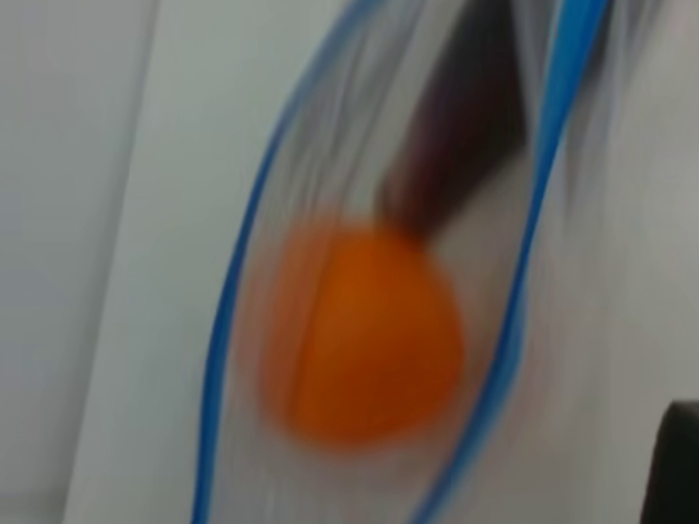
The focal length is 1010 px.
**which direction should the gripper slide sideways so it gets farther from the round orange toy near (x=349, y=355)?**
left

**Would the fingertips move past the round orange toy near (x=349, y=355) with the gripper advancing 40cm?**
yes

